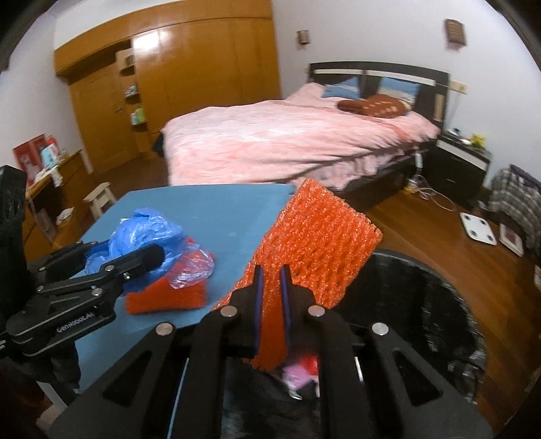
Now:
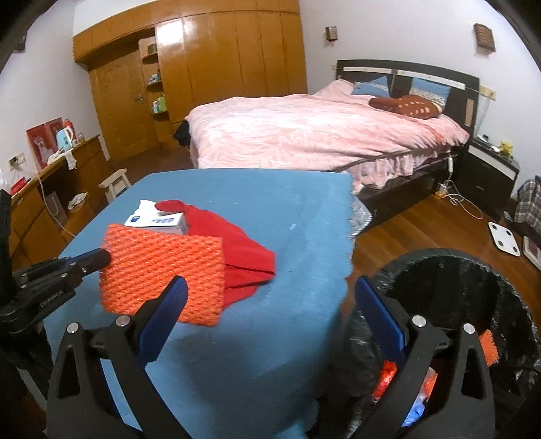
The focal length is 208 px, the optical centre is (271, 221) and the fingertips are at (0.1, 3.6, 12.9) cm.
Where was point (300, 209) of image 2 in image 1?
[242, 220]
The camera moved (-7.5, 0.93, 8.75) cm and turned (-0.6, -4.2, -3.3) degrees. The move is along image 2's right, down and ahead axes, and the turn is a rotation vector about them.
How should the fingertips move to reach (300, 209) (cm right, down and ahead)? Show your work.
Same point in image 1: (242, 220)
Lens distortion: small
Corrected for the turn = (242, 220) rotated by (0.6, 4.2, 3.3) degrees = (258, 217)
Disparity in x = 258 - 300 = -42 px
Pixels from centre = 258 - 271 = -13 px
Depth = (focal length * move right - pixels from centre * move ahead) / disparity = (208 * (-7.5) - (-13) * 8.75) / (-42) = (-1560 - (-113.75)) / (-42) = -1446.25 / (-42) = 34.4 cm
Right of the camera = (x - centre x) * depth / focal length = (300 - 271) * 34.4 / 208 = 4.8 cm
Down from the camera = (y - centre y) * depth / focal length = (209 - 221) * 34.4 / 208 = -2.0 cm
Offset = (right, down, depth) - fingertips = (4.8, -2.0, 34.4) - (0.1, 3.6, 12.9) = (4.7, -5.6, 21.5) cm
Between the fingers? no
